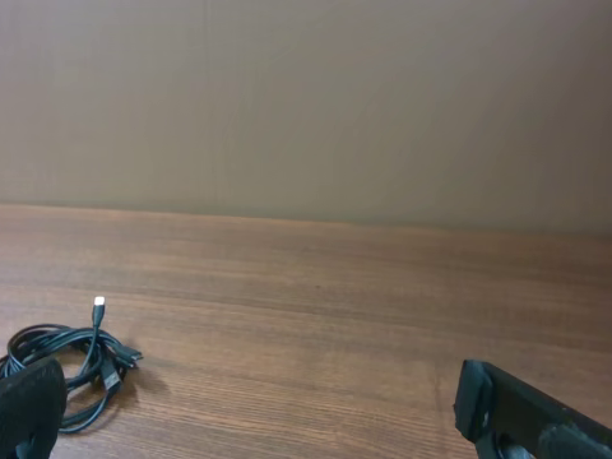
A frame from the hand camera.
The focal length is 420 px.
Input: Pixel <287, 298> vs pixel <606, 256>, which is nearer the lens? Tell me briefly.
Output: It's pixel <287, 298>.
Input: What depth does the camera see pixel <287, 436> at? Tell me briefly.
Output: It's 29.6 centimeters away.
Input: What is the depth value of pixel <305, 239>? Tell me briefly.
Output: Depth: 58.5 centimeters.
